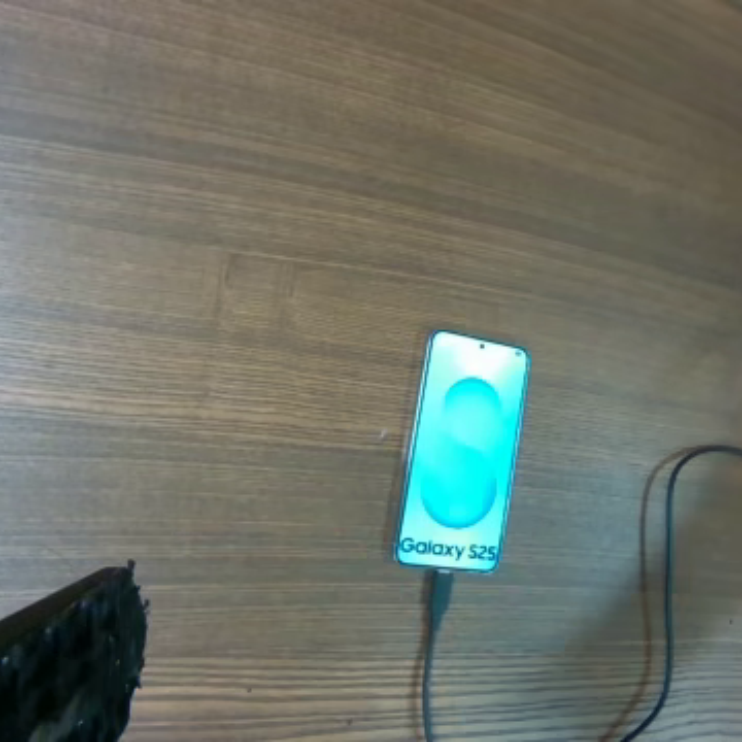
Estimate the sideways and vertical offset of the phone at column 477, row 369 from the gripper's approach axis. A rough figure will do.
1 cm right / 11 cm down
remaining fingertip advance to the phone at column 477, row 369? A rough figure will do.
approximately 31 cm
